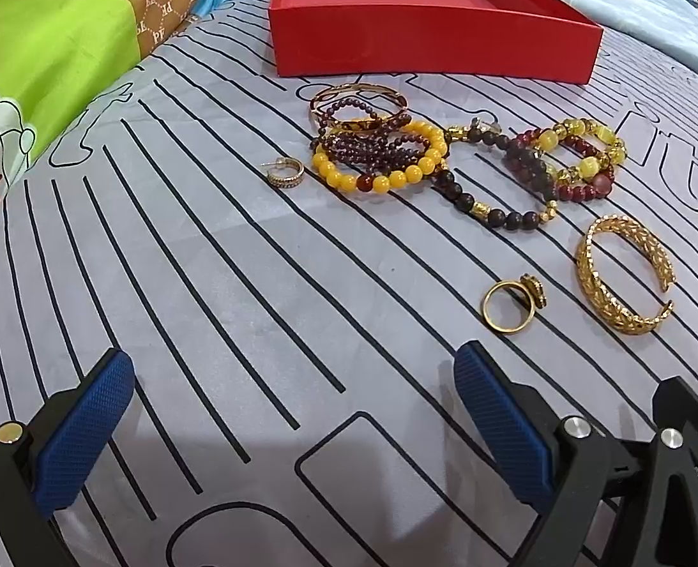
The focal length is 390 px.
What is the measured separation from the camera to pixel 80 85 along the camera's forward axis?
213 millimetres

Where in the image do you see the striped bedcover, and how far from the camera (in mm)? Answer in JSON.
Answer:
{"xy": [227, 303], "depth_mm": 140}

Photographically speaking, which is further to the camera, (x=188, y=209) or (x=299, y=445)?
(x=188, y=209)

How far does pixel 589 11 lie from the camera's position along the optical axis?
1.111ft

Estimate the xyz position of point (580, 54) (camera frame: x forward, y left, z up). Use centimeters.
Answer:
(21.5, -17.8, 15.5)

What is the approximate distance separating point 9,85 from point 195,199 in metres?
0.19

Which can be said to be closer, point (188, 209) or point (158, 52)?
point (188, 209)

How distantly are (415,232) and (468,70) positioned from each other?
15.0cm

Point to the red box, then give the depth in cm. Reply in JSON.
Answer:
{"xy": [432, 38], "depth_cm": 21.0}

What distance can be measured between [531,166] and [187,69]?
24.0 centimetres

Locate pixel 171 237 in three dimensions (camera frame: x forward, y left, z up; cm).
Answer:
(15.6, 7.6, 1.9)

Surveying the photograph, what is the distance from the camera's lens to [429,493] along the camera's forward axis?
0.11 meters

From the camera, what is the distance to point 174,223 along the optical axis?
16.0 cm

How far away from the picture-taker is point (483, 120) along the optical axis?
0.668 feet

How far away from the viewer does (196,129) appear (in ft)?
0.65

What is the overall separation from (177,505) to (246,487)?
0.075 feet

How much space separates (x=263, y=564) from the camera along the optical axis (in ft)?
0.30

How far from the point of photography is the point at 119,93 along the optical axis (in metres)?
0.22

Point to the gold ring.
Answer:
[515,303]

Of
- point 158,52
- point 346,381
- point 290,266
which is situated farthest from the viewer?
point 158,52
